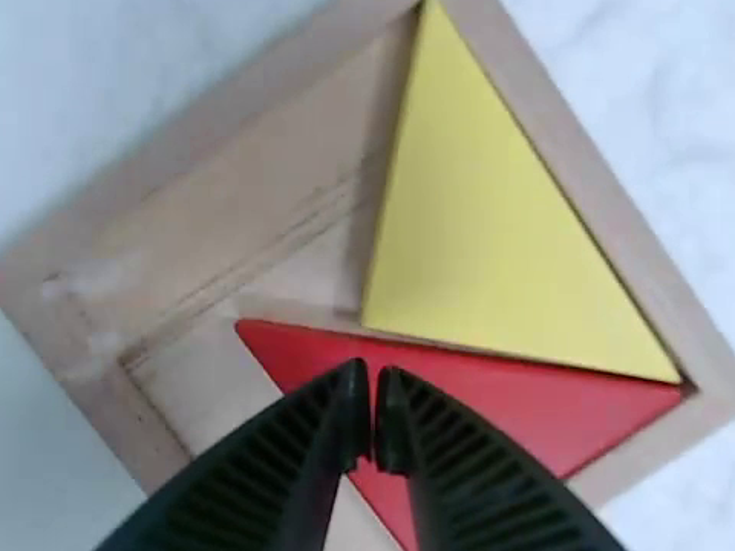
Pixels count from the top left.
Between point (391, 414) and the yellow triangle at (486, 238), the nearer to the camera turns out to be point (391, 414).
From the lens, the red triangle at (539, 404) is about 6.6 inches away.
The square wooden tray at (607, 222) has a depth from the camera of 6.5 inches.
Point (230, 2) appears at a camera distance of 6.4 inches.
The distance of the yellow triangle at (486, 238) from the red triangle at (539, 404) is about 1.7 inches.
